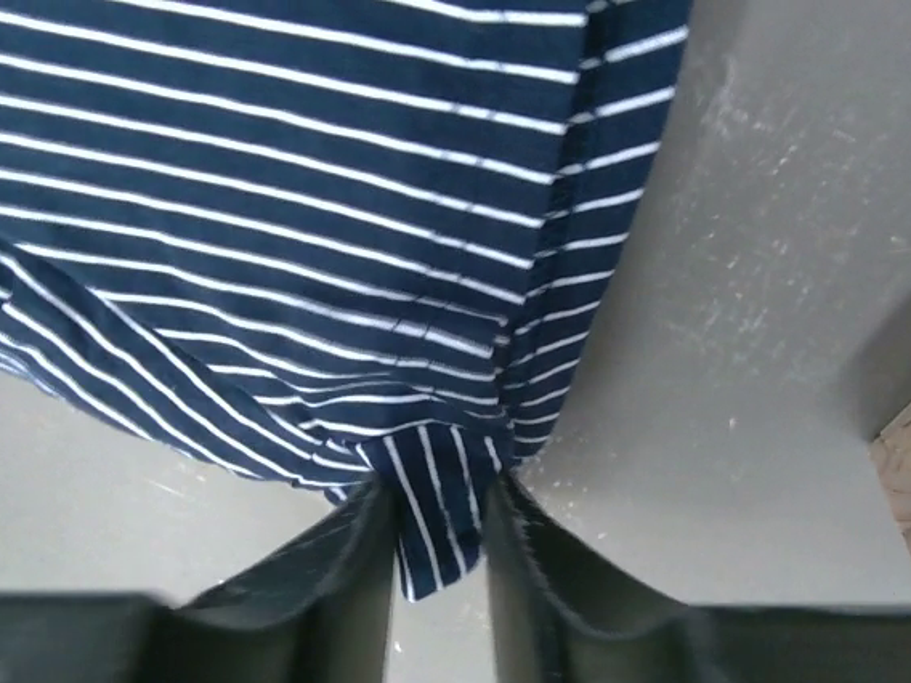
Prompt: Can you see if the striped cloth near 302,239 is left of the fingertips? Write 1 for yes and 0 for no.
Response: 1

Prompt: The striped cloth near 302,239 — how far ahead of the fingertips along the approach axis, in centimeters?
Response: About 0.5 centimeters along the axis.

